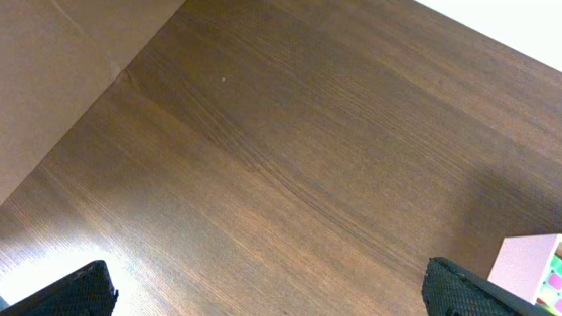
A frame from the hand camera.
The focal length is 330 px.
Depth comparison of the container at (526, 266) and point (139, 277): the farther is point (139, 277).
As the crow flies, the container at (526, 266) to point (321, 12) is 50 cm.
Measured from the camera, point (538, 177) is 49 cm away.
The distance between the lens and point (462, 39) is 57 cm.
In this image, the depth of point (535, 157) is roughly 50 cm.
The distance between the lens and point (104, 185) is 53 cm.
